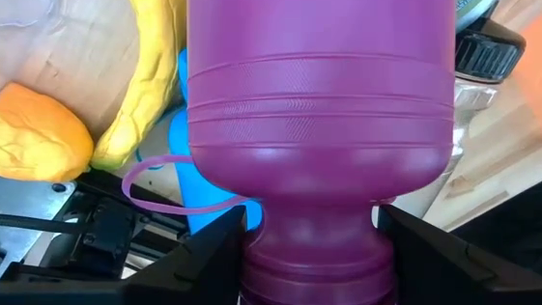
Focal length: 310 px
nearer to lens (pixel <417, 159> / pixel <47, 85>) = pixel <417, 159>
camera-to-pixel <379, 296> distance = 0.079 m
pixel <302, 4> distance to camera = 0.069 m
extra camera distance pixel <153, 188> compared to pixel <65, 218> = 0.039 m
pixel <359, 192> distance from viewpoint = 0.073 m
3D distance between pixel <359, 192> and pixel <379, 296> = 0.030 m
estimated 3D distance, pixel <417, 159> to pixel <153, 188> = 0.267 m
